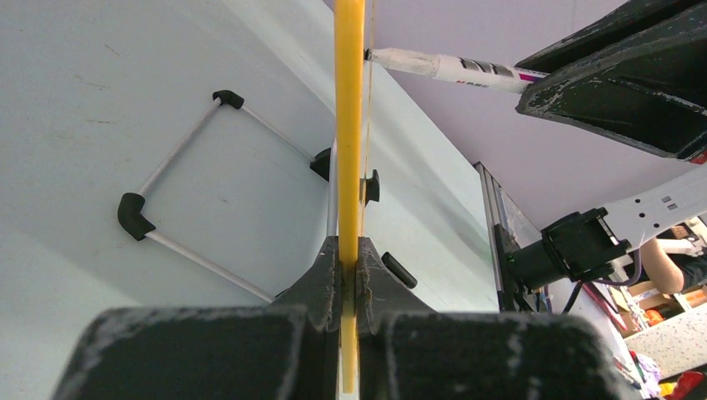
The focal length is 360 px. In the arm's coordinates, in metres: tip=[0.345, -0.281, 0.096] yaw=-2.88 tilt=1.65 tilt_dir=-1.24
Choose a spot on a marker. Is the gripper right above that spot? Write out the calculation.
Marker: pixel (450, 68)
Spot straight below the gripper: (235, 329)
Error right in the image ~ -0.002 m
Error up in the image ~ 0.058 m
Image right, in the arm's axes = (cos(yaw), sin(yaw)) = (cos(-2.88), sin(-2.88)) = (-0.966, -0.259)
Image up, in the arm's axes = (-sin(yaw), cos(yaw)) = (0.259, -0.966)
Move = error right * image right + error up * image up = -0.002 * (-0.966, -0.259) + 0.058 * (0.259, -0.966) = (0.017, -0.056) m
Goal = tip + move = (0.345, -0.281) + (0.017, -0.056) = (0.362, -0.337) m
Length of the move = sqrt(0.017**2 + (-0.056)**2) = 0.059 m
Lined up (within 0.02 m)? 0.059 >= 0.02, so no
